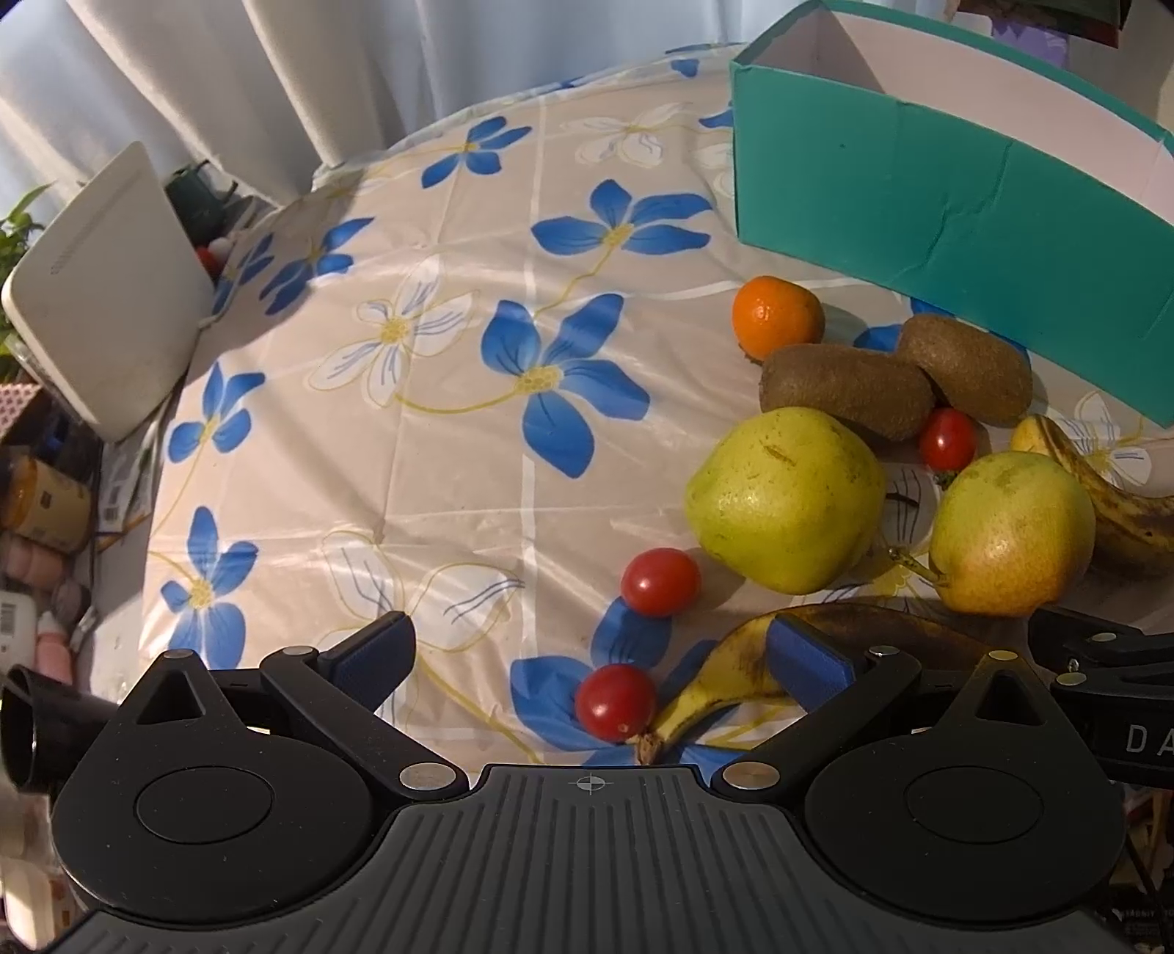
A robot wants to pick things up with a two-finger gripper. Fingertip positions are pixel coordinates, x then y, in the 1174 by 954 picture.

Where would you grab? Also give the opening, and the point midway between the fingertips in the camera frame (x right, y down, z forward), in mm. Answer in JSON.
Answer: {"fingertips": [[661, 649], [664, 534]], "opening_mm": 44, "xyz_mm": [27, 38, 196]}

